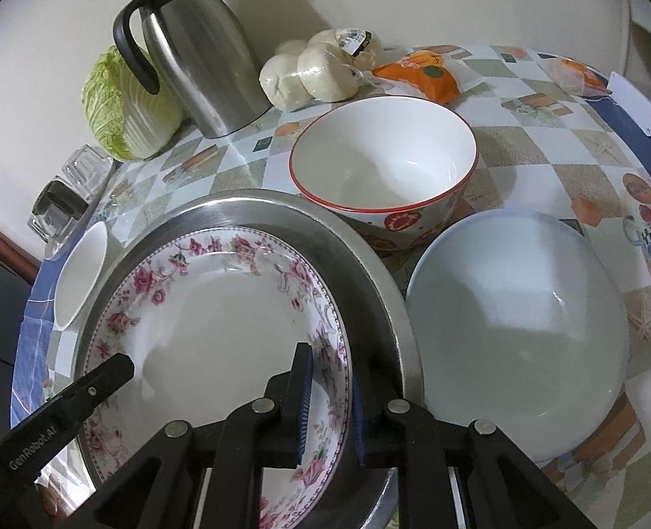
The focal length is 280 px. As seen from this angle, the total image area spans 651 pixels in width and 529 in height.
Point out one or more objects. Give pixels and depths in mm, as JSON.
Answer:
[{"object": "red-rimmed bowl", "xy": [384, 159], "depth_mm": 212}, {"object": "pale blue plate", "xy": [517, 334], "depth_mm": 132}]

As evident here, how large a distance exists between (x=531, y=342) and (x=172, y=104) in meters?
0.530

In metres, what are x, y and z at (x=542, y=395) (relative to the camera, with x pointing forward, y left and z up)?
(0.113, -0.124, -0.073)

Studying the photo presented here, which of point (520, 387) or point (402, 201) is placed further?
point (402, 201)

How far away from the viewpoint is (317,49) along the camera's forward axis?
9.93 inches

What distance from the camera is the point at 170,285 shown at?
173 mm

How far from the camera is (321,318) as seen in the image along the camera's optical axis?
126mm

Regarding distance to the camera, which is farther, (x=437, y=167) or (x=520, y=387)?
(x=437, y=167)

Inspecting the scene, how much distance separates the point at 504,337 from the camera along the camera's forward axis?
0.438ft

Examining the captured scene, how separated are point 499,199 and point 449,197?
0.297ft

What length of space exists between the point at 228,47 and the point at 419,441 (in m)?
0.400

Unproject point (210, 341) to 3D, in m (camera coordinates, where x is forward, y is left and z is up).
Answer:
(0.156, 0.069, -0.046)

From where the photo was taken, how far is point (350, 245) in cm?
12.8

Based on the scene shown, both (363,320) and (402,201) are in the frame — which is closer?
(363,320)

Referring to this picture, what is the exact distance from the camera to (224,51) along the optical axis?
0.261m

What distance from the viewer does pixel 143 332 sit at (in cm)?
16.7

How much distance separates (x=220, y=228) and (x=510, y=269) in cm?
16.5

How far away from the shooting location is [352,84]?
27.8cm
